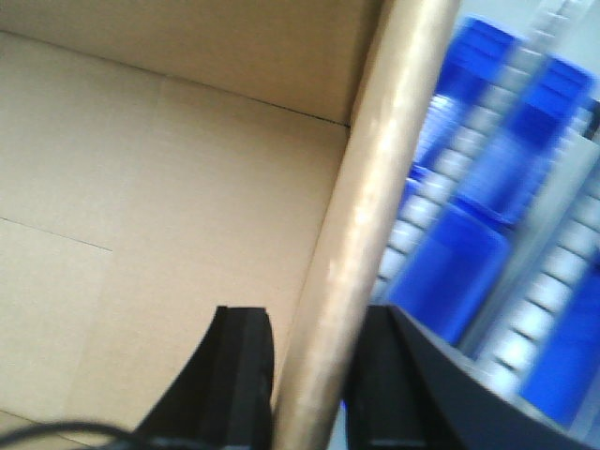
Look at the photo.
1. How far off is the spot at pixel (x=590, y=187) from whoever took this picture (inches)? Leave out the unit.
20.3
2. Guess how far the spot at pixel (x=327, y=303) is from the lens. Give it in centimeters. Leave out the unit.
9.8
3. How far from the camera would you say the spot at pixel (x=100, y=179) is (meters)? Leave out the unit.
0.316
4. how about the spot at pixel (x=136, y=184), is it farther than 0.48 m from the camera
Nope
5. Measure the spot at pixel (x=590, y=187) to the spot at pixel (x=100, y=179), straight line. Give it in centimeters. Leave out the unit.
49.8
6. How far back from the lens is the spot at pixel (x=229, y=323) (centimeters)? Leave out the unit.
10.4
